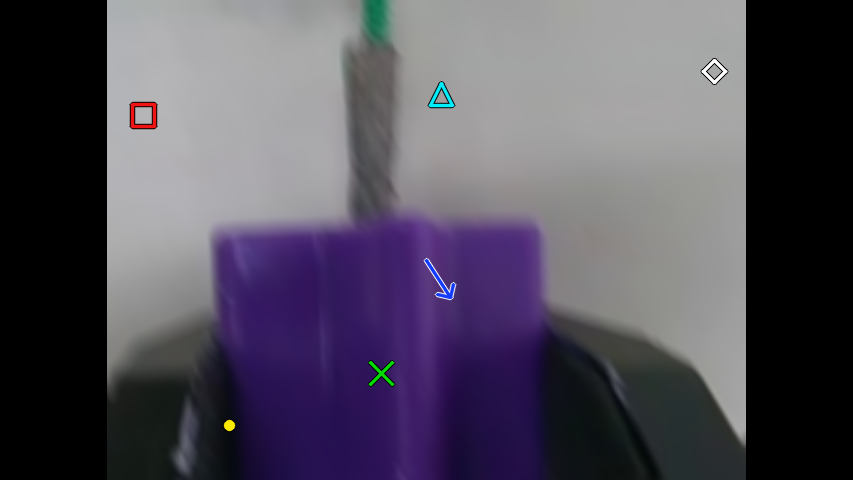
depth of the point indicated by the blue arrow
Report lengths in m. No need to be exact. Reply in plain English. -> Looking through the camera, the point indicated by the blue arrow is about 0.09m away.
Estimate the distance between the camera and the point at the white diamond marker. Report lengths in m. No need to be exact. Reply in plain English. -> From where the picture was taken, the point at the white diamond marker is about 0.11m away.
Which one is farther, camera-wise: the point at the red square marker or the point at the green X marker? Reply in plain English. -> Comparing how far the point at the red square marker and the point at the green X marker are from the camera, the farther is the point at the red square marker.
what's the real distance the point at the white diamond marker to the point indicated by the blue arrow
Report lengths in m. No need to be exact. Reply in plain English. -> In the real scene, the point at the white diamond marker and the point indicated by the blue arrow are separated by 0.05m, point to point.
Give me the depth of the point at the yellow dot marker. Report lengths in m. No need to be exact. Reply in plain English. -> Measured from the camera, the point at the yellow dot marker is 0.08m away.
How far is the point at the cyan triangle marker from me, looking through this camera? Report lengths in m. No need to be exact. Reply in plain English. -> In camera coordinates, the point at the cyan triangle marker has a depth of 0.11m.
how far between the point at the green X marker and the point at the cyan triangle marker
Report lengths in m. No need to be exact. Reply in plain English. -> The vector from the point at the green X marker to the point at the cyan triangle marker has a length of 0.04m.
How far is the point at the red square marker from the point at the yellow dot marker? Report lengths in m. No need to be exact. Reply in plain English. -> As the crow flies, the point at the red square marker to the point at the yellow dot marker is 0.04m.
